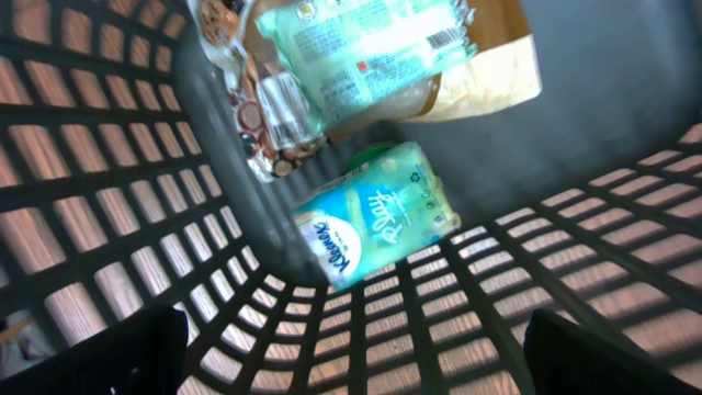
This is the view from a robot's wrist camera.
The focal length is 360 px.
* **move to the green-white packet at (359, 47) in tool frame (mm; positive means left and up and forward):** (-5, 59, 165)
* **claw tip to the barcode strip at (450, 36) distance (mm):** 204
